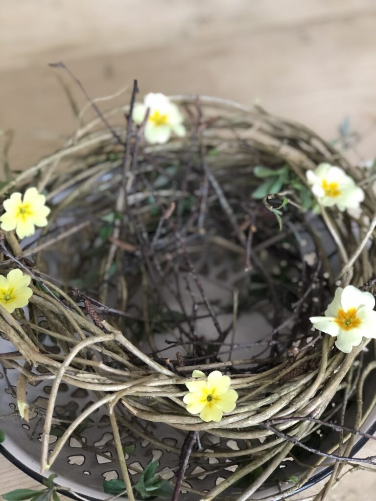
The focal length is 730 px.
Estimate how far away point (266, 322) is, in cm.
43.5
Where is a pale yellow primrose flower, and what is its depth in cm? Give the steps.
Location: (335, 187)
Edges: (308, 170), (359, 203)
Size in pixels = √((359 − 308)² + (203 − 170)²) = 61 px
Physical size ≈ 3.3 cm
Distance from the camera = focal length × physical size / size in pixels = 730 × 3.3 / 61 = 39.5 cm
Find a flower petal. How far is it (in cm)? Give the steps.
Location: (326, 325)
Edges: (310, 318), (340, 331)
Size in pixels = √((340 − 310)² + (331 − 318)²) = 33 px
Physical size ≈ 1.5 cm
Distance from the camera = focal length × physical size / size in pixels = 730 × 1.5 / 33 = 33.2 cm
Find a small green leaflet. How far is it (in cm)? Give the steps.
Location: (270, 180)
Edges: (252, 193), (288, 167)
Size in pixels = √((288 − 252)² + (193 − 167)²) = 44 px
Physical size ≈ 2.6 cm
Distance from the camera = focal length × physical size / size in pixels = 730 × 2.6 / 44 = 43.1 cm
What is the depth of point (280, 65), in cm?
55.0
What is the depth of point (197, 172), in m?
0.448
